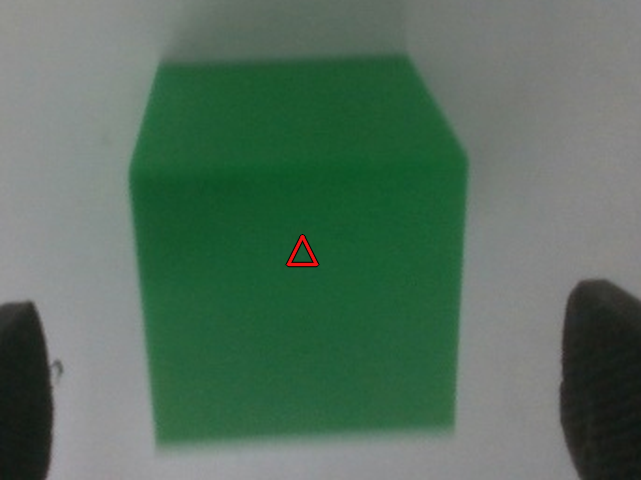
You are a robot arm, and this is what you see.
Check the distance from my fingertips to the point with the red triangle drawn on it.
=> Around 0.6 inches
